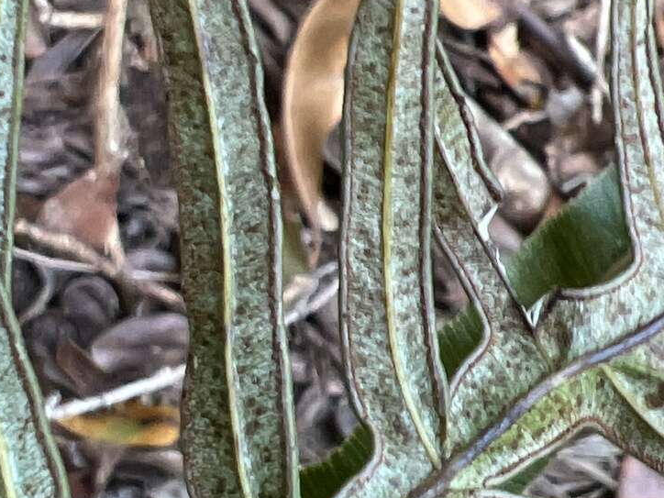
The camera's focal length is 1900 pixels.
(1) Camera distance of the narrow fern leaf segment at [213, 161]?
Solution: 22.8 cm
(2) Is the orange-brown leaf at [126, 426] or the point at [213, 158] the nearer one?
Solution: the point at [213, 158]
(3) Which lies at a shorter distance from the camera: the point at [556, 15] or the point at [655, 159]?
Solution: the point at [655, 159]
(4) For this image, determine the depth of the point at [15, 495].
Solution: 23.1 cm
